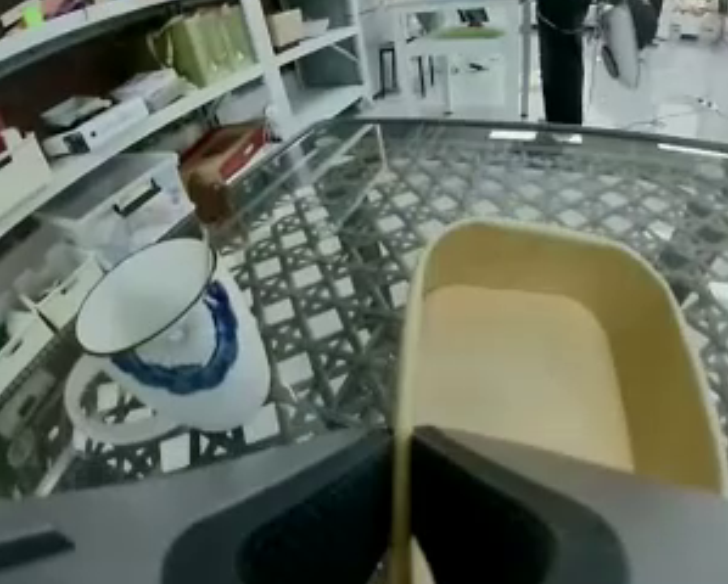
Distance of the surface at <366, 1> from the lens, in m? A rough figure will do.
Approximately 2.19m.
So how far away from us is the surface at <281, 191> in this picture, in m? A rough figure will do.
About 0.42m from the camera.
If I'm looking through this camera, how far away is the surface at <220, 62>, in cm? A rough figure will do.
Approximately 136cm.
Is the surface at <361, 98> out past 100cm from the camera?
yes
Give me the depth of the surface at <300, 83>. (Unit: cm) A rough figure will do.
Roughly 260cm.
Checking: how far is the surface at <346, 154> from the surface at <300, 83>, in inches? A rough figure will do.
They're about 104in apart.
